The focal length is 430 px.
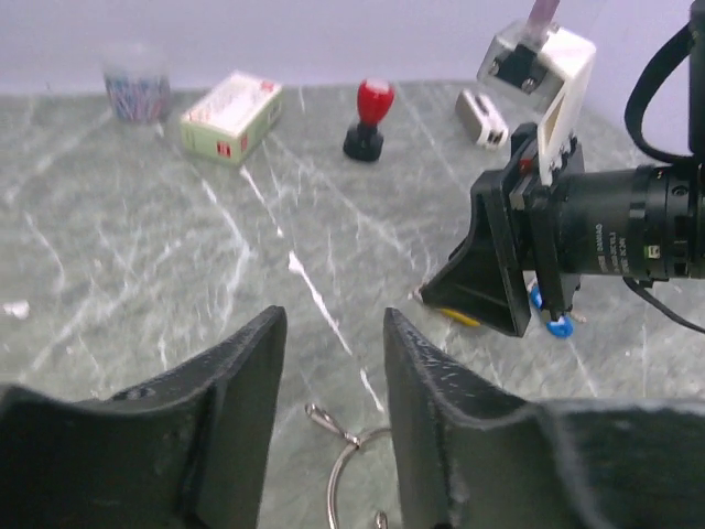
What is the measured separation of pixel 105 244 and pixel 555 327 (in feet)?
1.130

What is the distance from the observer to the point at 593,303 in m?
0.371

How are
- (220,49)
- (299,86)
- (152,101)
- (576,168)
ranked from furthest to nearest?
(299,86) → (220,49) → (152,101) → (576,168)

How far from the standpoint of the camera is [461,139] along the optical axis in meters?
0.534

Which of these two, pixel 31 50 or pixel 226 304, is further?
pixel 31 50

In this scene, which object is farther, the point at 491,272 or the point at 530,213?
the point at 491,272

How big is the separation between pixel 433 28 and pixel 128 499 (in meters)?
0.680

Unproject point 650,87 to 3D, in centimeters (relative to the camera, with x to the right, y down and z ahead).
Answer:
(13.4, -8.0, 19.0)

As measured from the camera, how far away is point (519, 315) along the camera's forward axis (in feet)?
0.865

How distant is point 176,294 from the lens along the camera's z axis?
0.290 meters

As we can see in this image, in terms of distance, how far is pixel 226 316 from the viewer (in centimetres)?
28.7

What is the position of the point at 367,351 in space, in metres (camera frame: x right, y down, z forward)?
(0.011, 0.056, 0.290)

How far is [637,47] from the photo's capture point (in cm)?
67.8

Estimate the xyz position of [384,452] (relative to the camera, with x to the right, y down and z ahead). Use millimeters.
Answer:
(19, 105, 245)

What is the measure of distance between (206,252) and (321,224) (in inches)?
3.89

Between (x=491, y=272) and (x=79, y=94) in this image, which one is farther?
(x=79, y=94)

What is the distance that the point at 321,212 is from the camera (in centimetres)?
38.2

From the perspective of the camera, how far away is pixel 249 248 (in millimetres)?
333

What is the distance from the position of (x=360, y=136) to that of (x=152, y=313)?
0.267 metres

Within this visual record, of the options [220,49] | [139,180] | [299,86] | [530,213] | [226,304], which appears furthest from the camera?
[299,86]

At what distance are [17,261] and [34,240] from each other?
0.069ft

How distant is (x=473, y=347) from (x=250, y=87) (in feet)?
1.082

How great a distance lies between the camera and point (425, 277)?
13.85 inches
